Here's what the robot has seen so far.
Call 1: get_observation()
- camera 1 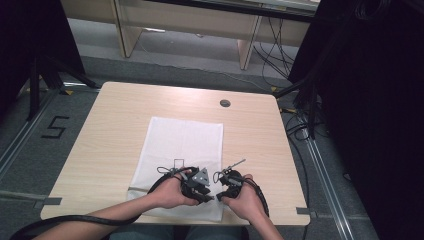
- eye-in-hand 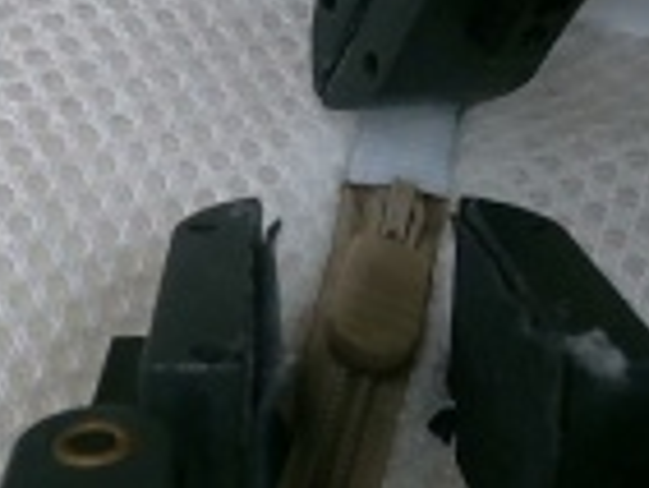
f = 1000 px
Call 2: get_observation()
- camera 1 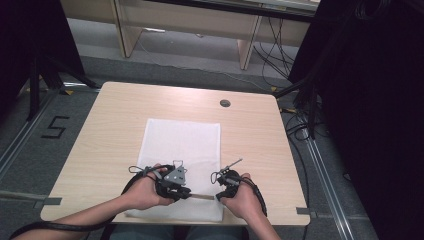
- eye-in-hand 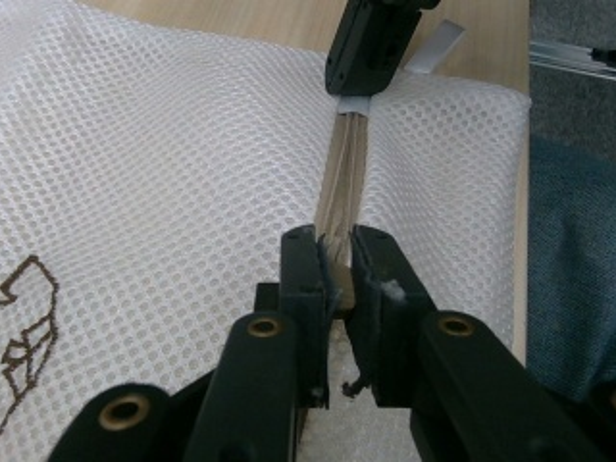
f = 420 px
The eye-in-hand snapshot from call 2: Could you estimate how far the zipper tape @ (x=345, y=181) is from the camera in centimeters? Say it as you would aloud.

Sixteen centimetres.

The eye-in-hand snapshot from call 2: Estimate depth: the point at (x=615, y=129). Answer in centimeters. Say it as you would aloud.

One hundred fourteen centimetres.

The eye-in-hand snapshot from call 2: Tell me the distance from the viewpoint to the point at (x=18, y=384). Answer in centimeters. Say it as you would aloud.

Thirteen centimetres.

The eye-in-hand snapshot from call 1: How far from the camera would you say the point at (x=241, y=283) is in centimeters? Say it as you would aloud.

Eight centimetres.

